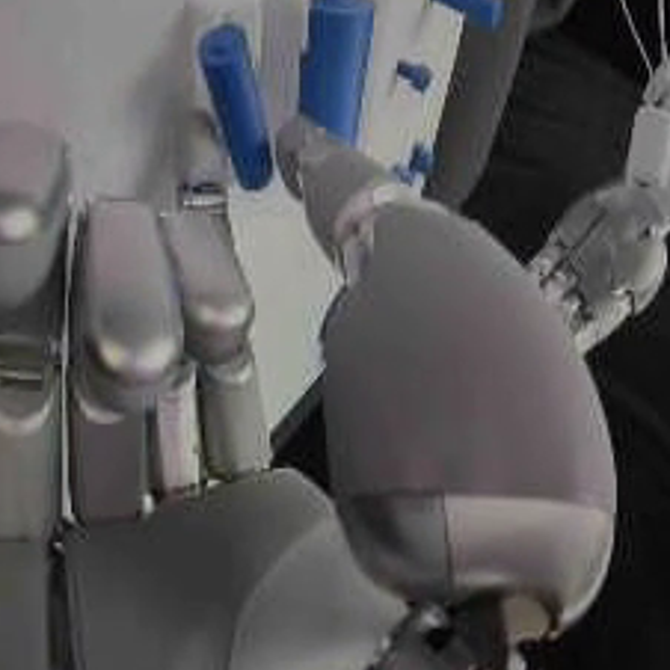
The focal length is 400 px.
Along the optical axis, the surface at (529, 185) is offset behind the surface at (69, 105) by one hundred twenty-five centimetres.
Comparing the surface at (377, 78) and the surface at (443, 90), the more distant object is the surface at (443, 90).
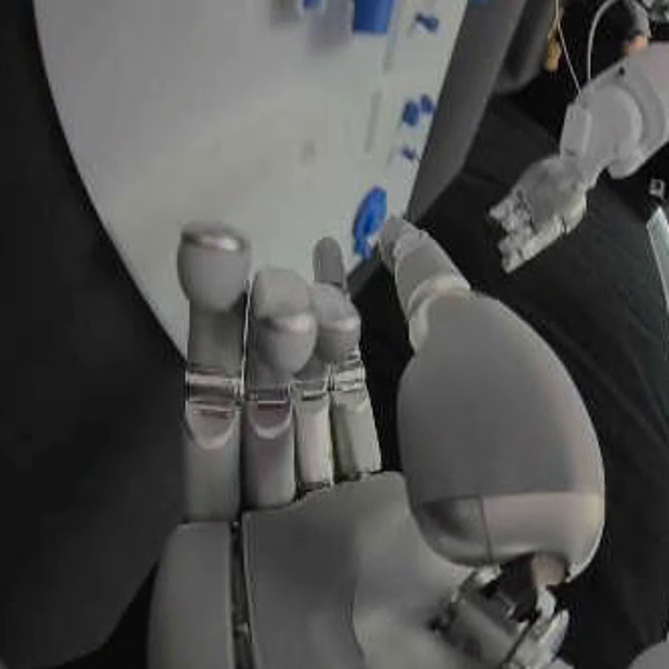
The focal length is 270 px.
Along the optical axis, the surface at (333, 63) is offset behind the surface at (166, 134) by five centimetres.
Comparing the surface at (216, 158) and the surface at (516, 291), the more distant object is the surface at (516, 291).
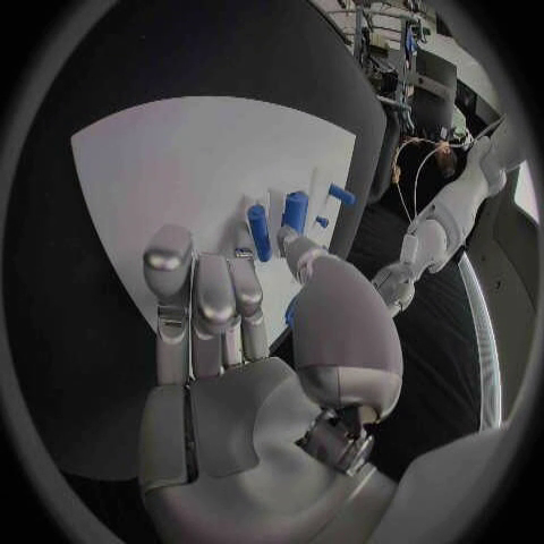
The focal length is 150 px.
Along the optical axis, the surface at (384, 229) is offset behind the surface at (161, 145) by one hundred sixty centimetres.
Comparing the surface at (275, 226) and the surface at (138, 294), the more distant object is the surface at (275, 226).
